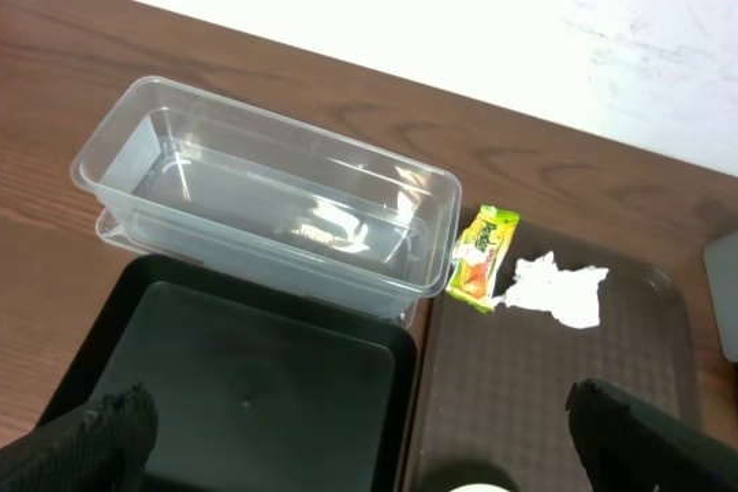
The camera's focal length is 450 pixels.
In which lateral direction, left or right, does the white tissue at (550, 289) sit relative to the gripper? Right
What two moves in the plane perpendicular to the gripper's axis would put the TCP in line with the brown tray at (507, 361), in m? 0.151 m right; 0.233 m down
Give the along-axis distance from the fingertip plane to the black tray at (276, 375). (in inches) About 9.4 in
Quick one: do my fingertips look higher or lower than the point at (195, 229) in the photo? Lower
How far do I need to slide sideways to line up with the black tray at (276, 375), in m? 0.075 m left
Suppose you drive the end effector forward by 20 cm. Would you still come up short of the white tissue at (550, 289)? Yes
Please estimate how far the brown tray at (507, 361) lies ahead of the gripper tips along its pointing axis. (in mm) About 285 mm
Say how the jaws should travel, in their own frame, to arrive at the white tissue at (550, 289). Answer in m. 0.206 m right; 0.180 m down; 0.340 m forward
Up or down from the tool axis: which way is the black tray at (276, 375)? Down
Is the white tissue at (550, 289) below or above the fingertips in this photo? Above
